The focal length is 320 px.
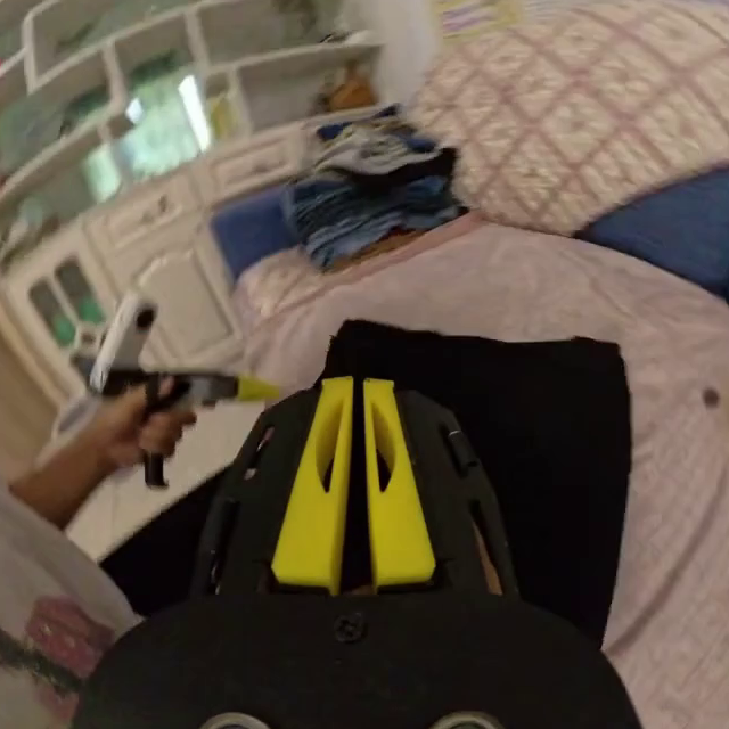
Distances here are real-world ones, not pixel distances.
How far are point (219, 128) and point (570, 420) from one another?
2.533m

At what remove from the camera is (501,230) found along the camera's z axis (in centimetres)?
106.1

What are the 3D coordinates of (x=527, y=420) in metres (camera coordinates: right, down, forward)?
(0.260, 0.086, 0.464)

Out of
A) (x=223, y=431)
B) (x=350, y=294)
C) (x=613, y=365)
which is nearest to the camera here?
(x=613, y=365)

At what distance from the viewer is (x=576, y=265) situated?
2.530 feet

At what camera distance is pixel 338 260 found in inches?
48.88

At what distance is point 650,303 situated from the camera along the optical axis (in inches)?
22.86

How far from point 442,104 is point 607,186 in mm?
900

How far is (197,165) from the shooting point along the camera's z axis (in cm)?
155.4

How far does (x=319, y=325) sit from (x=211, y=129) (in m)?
1.967

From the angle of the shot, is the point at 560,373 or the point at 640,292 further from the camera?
the point at 640,292

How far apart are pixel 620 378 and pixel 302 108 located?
2.775m

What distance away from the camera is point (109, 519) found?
147.5cm

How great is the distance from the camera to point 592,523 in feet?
1.022

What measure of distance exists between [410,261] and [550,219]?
50.4 centimetres

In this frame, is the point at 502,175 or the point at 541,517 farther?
the point at 502,175

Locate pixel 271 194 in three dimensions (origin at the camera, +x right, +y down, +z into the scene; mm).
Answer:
(-476, -876, 1493)

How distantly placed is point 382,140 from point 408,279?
0.593m

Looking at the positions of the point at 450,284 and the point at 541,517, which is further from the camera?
the point at 450,284

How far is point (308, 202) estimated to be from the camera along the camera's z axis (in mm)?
1150

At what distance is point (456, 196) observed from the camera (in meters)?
1.220

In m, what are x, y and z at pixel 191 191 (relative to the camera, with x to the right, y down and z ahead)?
(-1.026, -1.040, 1.617)

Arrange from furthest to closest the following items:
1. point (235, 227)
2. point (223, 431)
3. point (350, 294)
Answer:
point (223, 431) > point (235, 227) > point (350, 294)
